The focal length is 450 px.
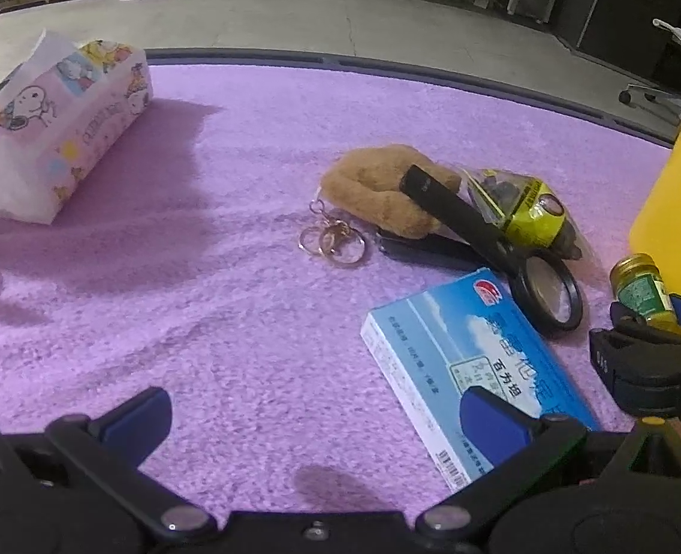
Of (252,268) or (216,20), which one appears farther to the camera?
(216,20)

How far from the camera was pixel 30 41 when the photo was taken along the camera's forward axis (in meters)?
1.27

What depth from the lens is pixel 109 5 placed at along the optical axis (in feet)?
4.89

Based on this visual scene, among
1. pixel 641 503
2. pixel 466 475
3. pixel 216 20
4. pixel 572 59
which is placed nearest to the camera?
pixel 641 503

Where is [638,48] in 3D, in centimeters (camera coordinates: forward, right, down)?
(174.6, 160.2, -121.1)

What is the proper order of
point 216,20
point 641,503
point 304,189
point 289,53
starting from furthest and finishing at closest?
point 216,20, point 289,53, point 304,189, point 641,503

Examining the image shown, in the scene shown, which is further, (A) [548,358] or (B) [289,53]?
(B) [289,53]

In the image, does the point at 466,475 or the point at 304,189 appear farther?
the point at 304,189

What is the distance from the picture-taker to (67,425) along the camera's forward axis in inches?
3.12

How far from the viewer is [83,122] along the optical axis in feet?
0.81

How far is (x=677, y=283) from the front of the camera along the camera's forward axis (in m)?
0.25

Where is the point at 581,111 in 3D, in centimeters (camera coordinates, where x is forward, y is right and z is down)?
(46.6, 29.9, -20.4)

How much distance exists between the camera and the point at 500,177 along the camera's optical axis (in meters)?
0.27

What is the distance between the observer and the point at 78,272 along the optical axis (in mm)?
218

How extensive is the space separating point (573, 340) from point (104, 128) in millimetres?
337

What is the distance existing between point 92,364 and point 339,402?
121mm

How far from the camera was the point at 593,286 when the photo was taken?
0.27 metres

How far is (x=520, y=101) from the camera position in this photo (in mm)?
434

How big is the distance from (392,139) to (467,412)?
258 mm

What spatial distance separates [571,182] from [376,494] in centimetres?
31.1

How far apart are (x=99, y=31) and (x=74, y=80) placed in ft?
4.98

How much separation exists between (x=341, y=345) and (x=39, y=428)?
15.5cm

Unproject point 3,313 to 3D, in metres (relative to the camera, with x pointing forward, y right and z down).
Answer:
(0.194, -0.186, 0.020)
